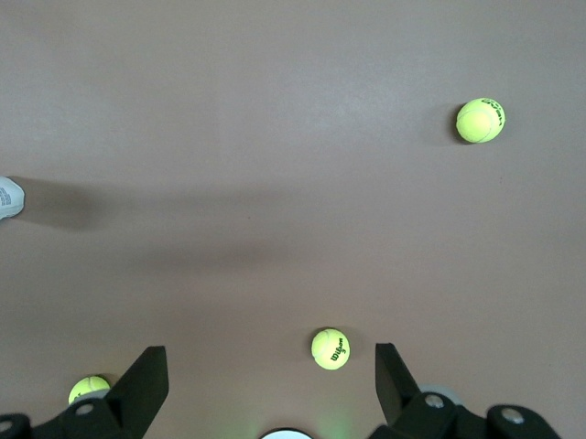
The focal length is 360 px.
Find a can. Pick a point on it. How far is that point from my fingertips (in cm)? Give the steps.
Where the fingertips would meet: at (271, 349), depth ≈ 16.4 cm
Can: at (8, 196), depth ≈ 56.5 cm
Forward = object depth - fingertip depth = 56.5 - 16.4 = 40.1 cm
Right of the fingertips ≈ -45.1 cm
Down from the fingertips ≈ -10.0 cm
Total distance = √(forward² + right² + down²) = √(40.1² + (-45.1)² + (-10.0)²) = 61.2 cm
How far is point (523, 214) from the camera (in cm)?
60.5
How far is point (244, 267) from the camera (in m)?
0.63
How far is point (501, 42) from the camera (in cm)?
54.3
